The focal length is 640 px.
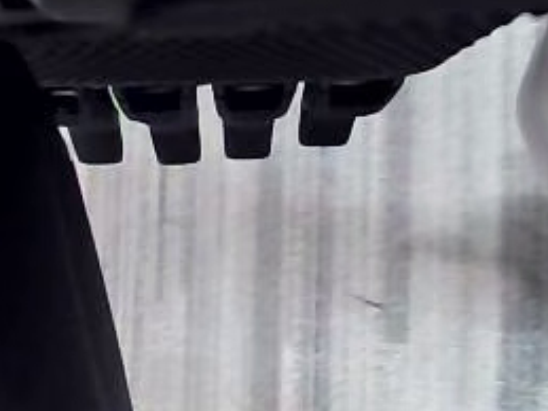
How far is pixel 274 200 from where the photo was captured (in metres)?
0.66

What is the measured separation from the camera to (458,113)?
2.025 feet

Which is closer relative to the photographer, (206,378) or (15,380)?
(15,380)

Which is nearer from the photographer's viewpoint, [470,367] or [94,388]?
[94,388]

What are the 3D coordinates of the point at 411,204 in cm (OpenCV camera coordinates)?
(12.7, 0.0, 61.8)

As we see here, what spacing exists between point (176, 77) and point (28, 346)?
0.04 m

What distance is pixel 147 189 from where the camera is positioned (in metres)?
0.71

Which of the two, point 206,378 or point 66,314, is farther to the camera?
point 206,378

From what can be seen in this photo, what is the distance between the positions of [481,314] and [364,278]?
104 mm

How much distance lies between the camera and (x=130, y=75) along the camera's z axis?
7.5 centimetres

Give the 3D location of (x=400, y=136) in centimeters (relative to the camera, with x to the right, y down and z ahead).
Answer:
(11.8, -6.4, 62.9)

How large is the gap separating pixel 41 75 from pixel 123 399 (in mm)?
39

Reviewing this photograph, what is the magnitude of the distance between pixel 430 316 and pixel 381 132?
17.9 centimetres

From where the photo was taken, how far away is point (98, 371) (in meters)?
0.06

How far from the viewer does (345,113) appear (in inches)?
5.03

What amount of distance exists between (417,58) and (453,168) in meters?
0.55

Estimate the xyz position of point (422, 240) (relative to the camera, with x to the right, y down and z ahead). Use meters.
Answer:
(0.136, 0.033, 0.611)

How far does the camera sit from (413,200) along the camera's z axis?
61.8 centimetres

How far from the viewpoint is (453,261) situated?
23.62 inches

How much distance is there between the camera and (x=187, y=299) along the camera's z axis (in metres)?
0.68

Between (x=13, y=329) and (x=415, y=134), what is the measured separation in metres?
0.60
